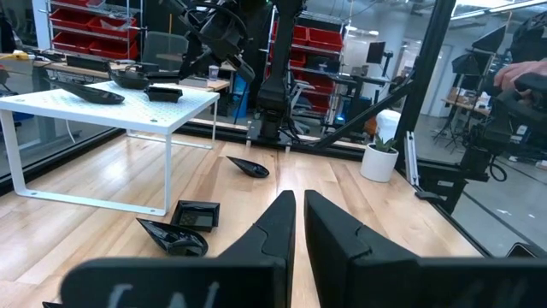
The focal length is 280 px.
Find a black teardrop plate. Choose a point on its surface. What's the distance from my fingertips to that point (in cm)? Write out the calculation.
Where the fingertips would meet: at (301, 205), depth ≈ 11.0 cm
Black teardrop plate: at (255, 170), depth ≈ 58.2 cm
Forward = object depth − fingertip depth = 58.2 − 11.0 = 47.2 cm
Right of the fingertips ≈ -5.4 cm
Down from the fingertips ≈ 1.0 cm
Straight-line distance = √(forward² + right² + down²) = √(47.2² + (-5.4)² + 1.0²) = 47.5 cm
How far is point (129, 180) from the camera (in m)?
0.48
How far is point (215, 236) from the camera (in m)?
0.38
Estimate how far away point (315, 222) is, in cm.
8.5
